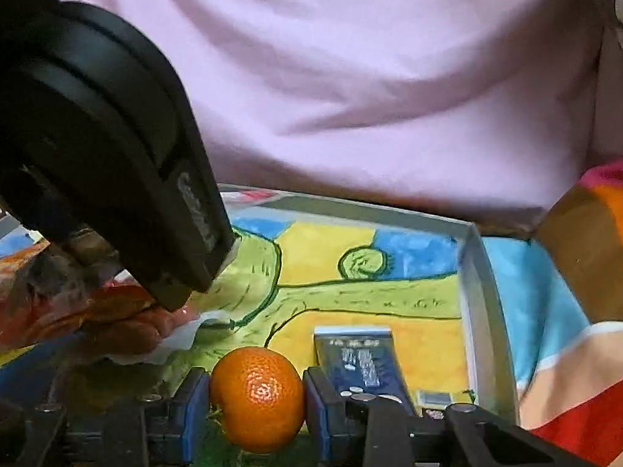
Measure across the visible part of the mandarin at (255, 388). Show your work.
True size ≈ 3.3 cm
Endpoints: (238, 348), (281, 448)
Size in pixels = √((281 - 238)² + (448 - 348)²) = 109 px
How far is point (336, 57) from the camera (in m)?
0.393
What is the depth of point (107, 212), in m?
0.107
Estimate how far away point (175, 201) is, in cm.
10.0
